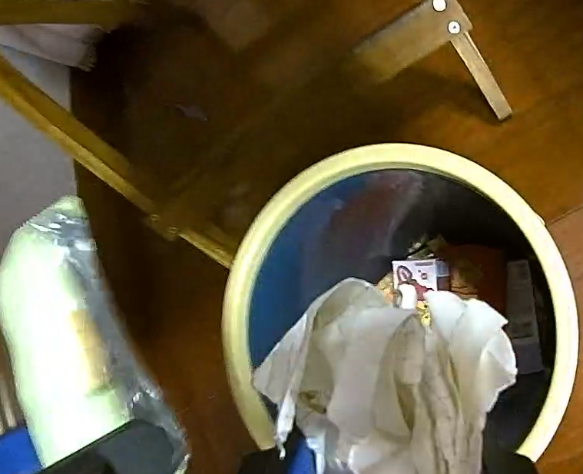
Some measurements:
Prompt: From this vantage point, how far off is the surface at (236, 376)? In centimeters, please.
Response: 33.6

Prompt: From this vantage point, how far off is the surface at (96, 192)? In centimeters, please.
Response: 88.6

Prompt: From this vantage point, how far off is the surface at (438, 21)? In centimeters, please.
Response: 39.0

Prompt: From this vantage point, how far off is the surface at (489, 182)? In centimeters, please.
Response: 25.1

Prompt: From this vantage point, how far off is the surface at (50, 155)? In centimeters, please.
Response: 84.1

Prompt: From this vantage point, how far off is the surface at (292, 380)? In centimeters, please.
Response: 10.8

